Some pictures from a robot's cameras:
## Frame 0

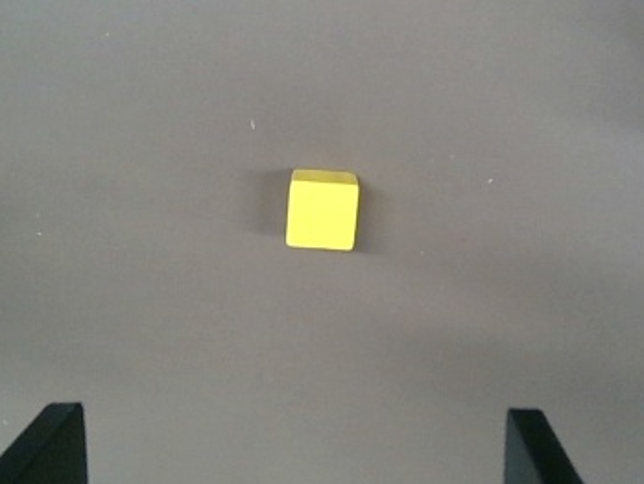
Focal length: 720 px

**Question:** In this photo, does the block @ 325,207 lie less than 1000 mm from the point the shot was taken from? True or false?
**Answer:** True

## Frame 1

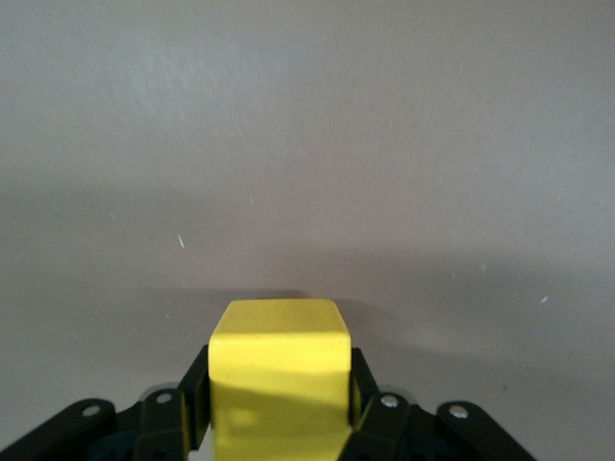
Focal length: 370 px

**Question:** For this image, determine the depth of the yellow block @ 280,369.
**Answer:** 133 mm

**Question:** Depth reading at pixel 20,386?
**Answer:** 215 mm

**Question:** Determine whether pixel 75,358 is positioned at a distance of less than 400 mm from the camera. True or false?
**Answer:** True

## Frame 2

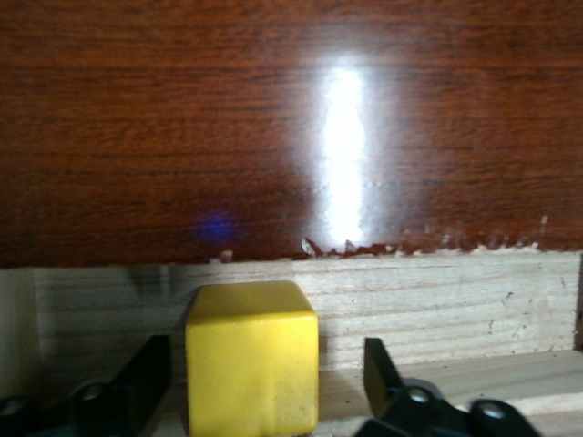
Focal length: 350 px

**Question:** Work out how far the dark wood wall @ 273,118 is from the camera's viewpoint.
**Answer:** 91 mm

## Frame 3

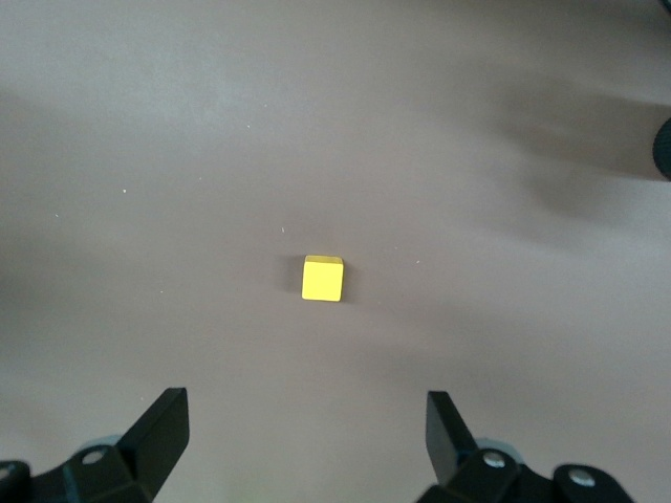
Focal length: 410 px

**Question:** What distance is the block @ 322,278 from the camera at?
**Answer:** 524 mm

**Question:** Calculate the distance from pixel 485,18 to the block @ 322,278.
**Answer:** 395 mm

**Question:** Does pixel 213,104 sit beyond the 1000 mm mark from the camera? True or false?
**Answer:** False

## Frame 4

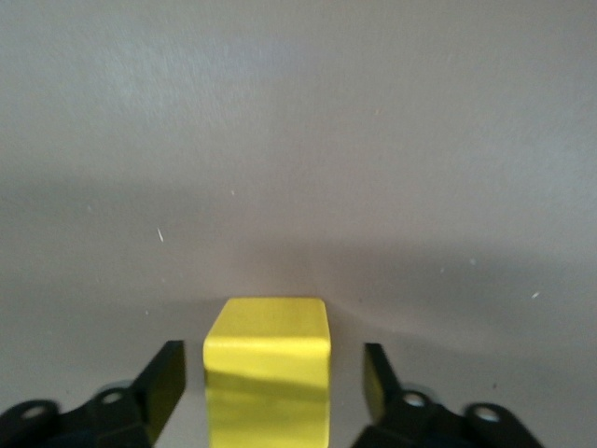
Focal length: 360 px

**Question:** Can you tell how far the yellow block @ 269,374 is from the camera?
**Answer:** 136 mm

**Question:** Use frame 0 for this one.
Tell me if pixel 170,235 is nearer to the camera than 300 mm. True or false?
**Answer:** False

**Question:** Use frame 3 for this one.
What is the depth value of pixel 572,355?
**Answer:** 595 mm

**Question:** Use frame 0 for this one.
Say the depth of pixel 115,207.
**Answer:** 581 mm

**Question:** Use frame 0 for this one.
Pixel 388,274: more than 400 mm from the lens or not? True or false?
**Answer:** True

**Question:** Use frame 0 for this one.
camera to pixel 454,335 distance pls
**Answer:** 601 mm

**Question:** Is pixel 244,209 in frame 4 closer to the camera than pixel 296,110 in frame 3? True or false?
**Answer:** True

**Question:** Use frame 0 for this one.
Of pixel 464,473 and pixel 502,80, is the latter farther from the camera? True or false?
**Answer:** False

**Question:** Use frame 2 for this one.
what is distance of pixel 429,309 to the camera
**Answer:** 202 mm

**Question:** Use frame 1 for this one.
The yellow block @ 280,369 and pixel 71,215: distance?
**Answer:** 146 mm

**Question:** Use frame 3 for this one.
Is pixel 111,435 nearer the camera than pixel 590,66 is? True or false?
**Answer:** False

